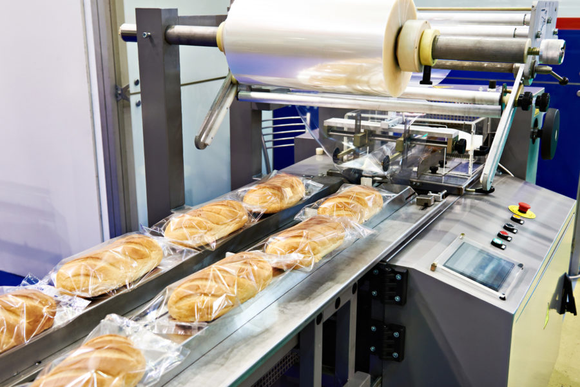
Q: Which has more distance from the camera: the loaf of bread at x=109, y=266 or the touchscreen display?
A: the touchscreen display
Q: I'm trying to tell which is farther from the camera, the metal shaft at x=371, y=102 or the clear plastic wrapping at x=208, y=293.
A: the metal shaft
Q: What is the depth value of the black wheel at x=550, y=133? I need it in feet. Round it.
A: 9 feet
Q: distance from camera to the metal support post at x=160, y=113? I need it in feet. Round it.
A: 7 feet
